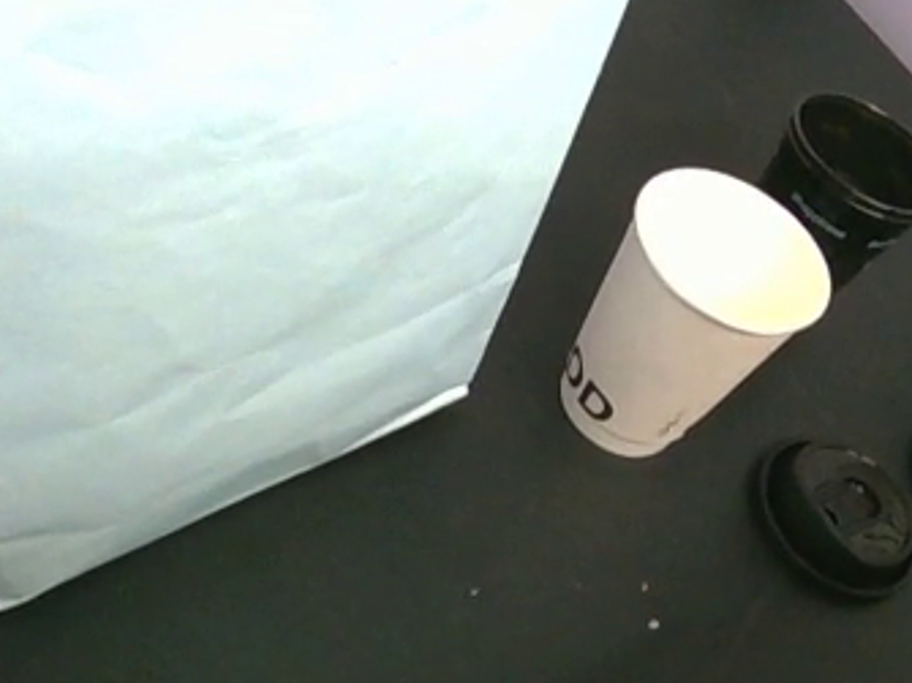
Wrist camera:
If the camera rolled a full turn around its lens axis, which side of the image would the light blue paper bag @ column 200, row 93 be on, right or left?
left
Would swinging the camera right bring the light blue paper bag @ column 200, row 93 closer to the middle of the image?
no
If the robot turns its camera a little to the left, does the cup move toward the middle of the view?
no
